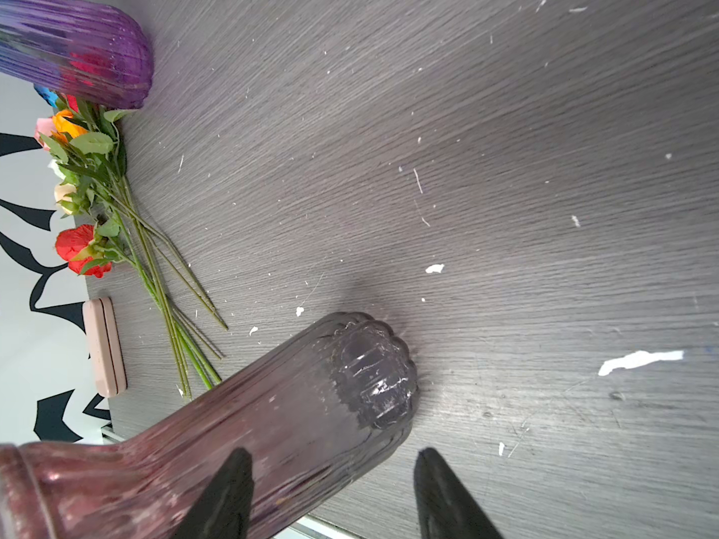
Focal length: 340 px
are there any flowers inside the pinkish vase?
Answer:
No, the pinkish vase has no flowers in it.
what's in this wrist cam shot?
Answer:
A pinkish clear vase near the gripper fingers over a scuffed grey wood-grain surface, with a purple vase, a bunch of colorful flowers and a pink object along the left side.
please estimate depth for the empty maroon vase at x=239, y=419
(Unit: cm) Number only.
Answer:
17.5
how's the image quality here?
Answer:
fairly clear, evenly lit
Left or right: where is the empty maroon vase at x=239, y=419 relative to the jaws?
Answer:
left
